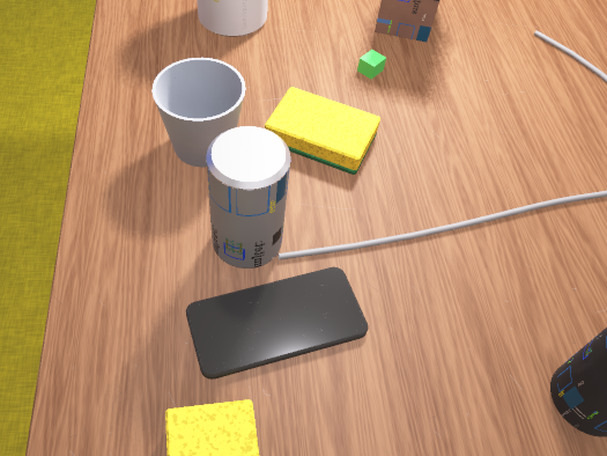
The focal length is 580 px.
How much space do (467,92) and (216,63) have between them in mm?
301

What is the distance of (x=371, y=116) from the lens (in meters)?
0.626

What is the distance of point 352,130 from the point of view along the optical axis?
611 mm

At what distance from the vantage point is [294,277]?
0.523 meters

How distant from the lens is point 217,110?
61.5 cm

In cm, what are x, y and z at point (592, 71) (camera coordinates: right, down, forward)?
(34.3, -18.7, 73.6)

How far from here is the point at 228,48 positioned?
0.713m

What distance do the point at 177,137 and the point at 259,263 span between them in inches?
5.91

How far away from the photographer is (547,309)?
0.538m

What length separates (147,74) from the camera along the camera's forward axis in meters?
0.674

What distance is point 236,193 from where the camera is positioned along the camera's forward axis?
1.448 ft

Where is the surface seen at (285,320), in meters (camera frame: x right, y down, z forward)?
(-0.017, 0.079, 0.497)
